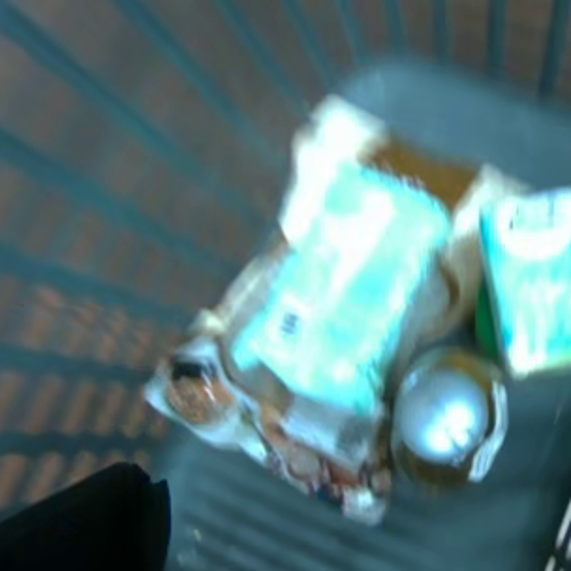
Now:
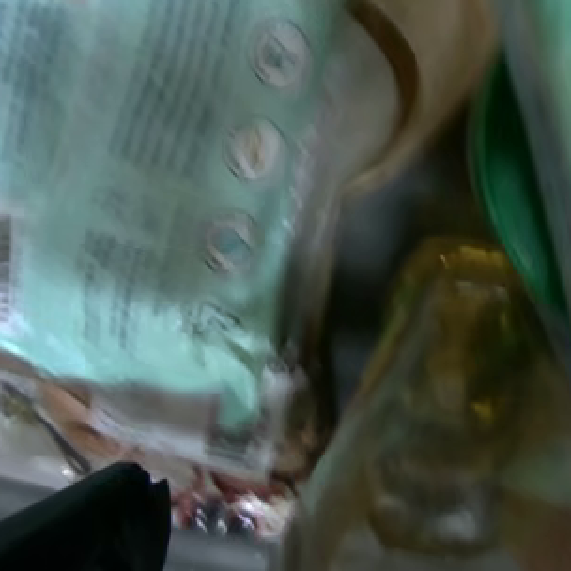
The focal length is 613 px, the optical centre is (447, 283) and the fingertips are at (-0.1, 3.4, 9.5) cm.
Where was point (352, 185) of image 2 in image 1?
[426, 328]
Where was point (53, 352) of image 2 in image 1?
[296, 375]
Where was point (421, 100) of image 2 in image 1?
[459, 299]
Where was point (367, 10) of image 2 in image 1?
[444, 270]
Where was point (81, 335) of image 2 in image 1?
[312, 367]
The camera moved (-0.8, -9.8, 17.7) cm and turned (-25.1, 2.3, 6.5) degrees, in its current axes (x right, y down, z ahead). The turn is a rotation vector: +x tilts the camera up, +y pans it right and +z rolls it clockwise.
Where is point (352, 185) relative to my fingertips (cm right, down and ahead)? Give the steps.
Match in image 1: (426, 328)
Lens distortion: small
Without the rotation = (426, 328) rotated by (25.1, -2.3, -6.5) degrees = (388, 53)
Parallax in y = 53 - 185 = -132 px
Pixels from centre = 53 - 283 = -230 px
Depth = (focal length · move down - pixels from centre · move ahead) / parallax = (613 · (-9.8) - (-230) · 17.7) / (-132) = (-6007.4 - (-4071)) / (-132) = -1936.4 / (-132) = 14.7 cm
Right of the camera = (x - centre x) · depth / focal length = (352 - 447) · 14.7 / 613 = -2.3 cm
Down from the camera = (y - centre y) · depth / focal length = (185 - 283) · 14.7 / 613 = -2.4 cm
Offset = (right, down, depth) - fingertips = (-2.3, -2.4, 14.7) - (-0.1, 3.4, 9.5) = (-2.2, -5.8, 5.2) cm
Would closing now pinch that exact spot? no
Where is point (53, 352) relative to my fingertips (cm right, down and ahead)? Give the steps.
Match in image 1: (296, 375)
Lens distortion: small
Without the rotation = (296, 375) rotated by (25.1, -2.3, -6.5) degrees = (261, 120)
Parallax in y = 120 - 352 = -232 px
Pixels from centre = 120 - 283 = -163 px
Depth = (focal length · move down - pixels from centre · move ahead) / parallax = (613 · (-9.8) - (-163) · 17.7) / (-232) = (-6007.4 - (-2885.1)) / (-232) = -3122.3 / (-232) = 13.5 cm
Right of the camera = (x - centre x) · depth / focal length = (53 - 447) · 13.5 / 613 = -8.7 cm
Down from the camera = (y - centre y) · depth / focal length = (352 - 283) · 13.5 / 613 = 1.5 cm
Offset = (right, down, depth) - fingertips = (-8.7, 1.5, 13.5) - (-0.1, 3.4, 9.5) = (-8.6, -1.9, 4.0) cm
Would closing now pinch that exact spot? no
